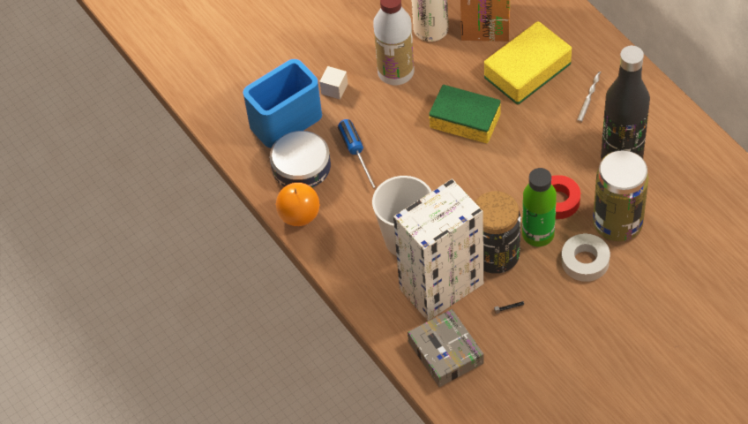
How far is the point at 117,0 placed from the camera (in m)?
2.79

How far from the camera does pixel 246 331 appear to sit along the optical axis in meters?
3.31

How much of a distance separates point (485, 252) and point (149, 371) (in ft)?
3.40

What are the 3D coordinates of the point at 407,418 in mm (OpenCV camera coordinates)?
(60, 363, 3189)

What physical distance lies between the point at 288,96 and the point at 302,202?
0.727 ft

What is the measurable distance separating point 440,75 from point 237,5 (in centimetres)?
34.2

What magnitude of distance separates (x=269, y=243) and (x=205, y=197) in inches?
6.64

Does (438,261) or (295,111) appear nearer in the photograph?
(438,261)

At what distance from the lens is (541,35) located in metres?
2.65

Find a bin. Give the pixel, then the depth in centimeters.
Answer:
(282, 102), 255.9 centimeters

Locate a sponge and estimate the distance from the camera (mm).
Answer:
[465,113], 2587 mm

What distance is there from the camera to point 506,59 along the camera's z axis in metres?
2.63

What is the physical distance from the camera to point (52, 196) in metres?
3.50

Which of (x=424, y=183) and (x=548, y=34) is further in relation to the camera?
(x=548, y=34)

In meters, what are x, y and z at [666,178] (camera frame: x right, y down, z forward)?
(0.411, -0.047, 2.545)

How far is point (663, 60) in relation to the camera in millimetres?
2983

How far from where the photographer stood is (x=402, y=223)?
7.587 feet

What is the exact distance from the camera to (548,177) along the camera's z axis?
7.849 feet
